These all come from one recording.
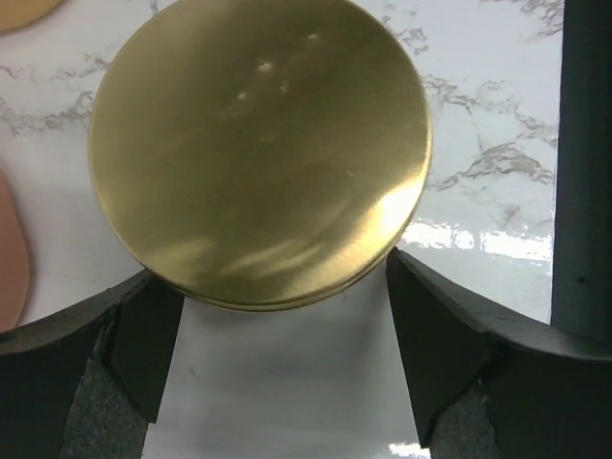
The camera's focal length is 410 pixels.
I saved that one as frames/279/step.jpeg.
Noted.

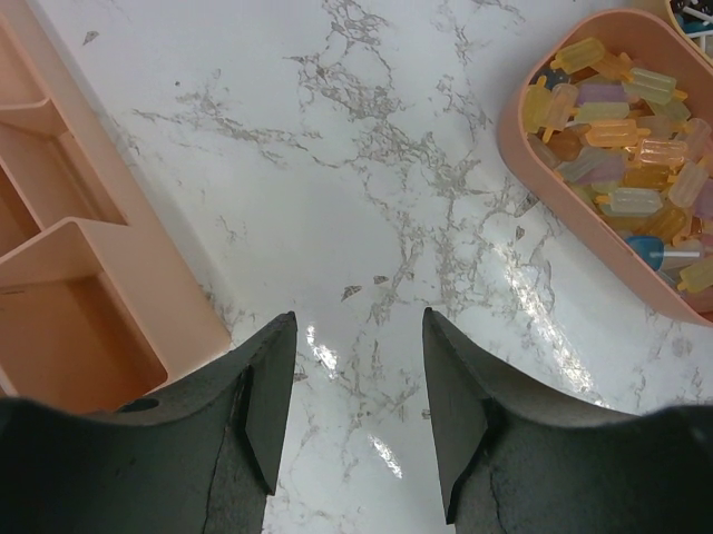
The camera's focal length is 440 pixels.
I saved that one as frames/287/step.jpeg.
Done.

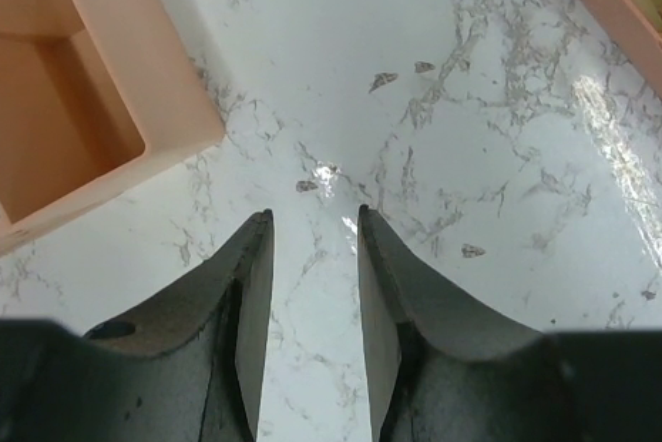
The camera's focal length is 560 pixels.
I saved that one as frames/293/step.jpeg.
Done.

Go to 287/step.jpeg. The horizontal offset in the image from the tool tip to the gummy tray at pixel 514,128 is eight centimetres right.
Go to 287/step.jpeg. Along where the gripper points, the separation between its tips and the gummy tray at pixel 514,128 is thirteen centimetres.
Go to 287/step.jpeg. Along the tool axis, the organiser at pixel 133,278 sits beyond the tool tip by four centimetres.
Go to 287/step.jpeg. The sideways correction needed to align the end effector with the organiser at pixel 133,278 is ten centimetres left.
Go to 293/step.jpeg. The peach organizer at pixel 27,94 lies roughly sixteen centimetres from the fingertips.
